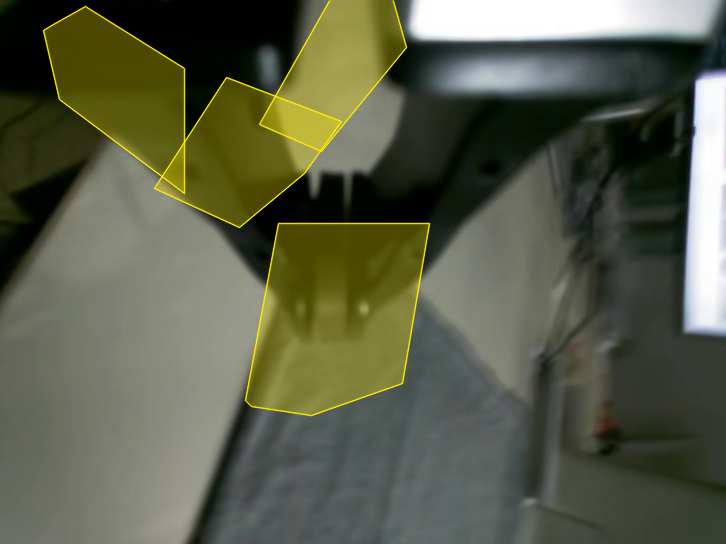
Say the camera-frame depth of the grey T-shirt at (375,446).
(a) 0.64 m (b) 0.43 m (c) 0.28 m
(c) 0.28 m

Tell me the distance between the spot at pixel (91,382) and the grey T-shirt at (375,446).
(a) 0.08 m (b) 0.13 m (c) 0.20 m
(c) 0.20 m

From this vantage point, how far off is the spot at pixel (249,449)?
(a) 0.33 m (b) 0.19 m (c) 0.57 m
(b) 0.19 m

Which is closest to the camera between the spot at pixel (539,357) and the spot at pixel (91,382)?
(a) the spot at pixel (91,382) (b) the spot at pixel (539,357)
(a) the spot at pixel (91,382)

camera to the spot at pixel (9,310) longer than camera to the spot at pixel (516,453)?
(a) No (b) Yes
(a) No

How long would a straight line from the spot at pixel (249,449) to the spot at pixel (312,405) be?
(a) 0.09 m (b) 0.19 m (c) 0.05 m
(c) 0.05 m

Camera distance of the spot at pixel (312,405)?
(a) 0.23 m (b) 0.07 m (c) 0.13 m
(a) 0.23 m

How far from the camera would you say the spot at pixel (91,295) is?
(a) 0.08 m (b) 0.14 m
(b) 0.14 m

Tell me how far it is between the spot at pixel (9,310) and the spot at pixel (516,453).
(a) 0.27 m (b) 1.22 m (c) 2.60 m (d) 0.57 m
(d) 0.57 m

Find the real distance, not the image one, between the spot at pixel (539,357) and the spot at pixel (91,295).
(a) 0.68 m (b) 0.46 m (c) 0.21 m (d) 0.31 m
(a) 0.68 m

